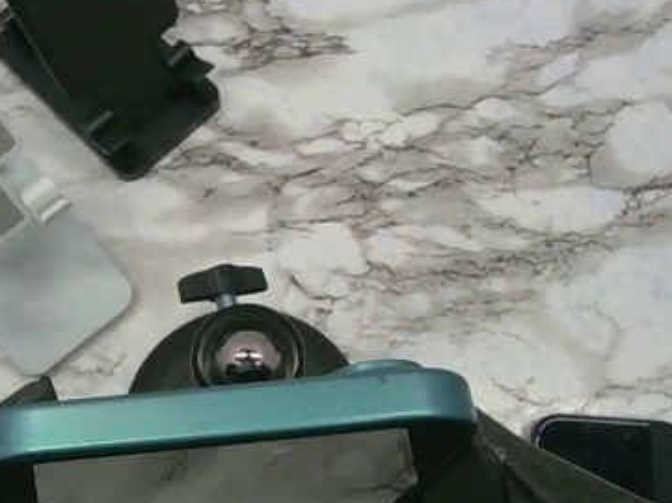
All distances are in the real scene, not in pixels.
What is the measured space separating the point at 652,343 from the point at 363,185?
0.161m

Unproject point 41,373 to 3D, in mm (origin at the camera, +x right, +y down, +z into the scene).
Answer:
(-138, 57, 329)

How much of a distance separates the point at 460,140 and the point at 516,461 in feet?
1.023

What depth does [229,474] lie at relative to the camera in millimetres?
115

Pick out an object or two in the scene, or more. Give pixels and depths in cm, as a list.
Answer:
- phone (228,410): 9.3 cm

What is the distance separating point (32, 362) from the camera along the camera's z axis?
12.93 inches

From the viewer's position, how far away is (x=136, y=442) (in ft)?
0.297

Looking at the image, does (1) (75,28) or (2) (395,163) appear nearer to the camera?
(1) (75,28)

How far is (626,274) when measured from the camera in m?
0.379

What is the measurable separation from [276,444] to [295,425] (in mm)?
15

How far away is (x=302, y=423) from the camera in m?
0.094

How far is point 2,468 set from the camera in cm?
9.6

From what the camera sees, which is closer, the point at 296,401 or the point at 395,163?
the point at 296,401

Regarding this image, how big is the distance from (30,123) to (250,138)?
0.117 metres

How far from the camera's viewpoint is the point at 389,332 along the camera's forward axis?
357mm

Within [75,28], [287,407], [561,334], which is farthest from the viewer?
[561,334]

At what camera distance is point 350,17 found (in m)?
0.417

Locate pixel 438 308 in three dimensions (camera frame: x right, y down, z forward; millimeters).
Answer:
(49, 28, 363)
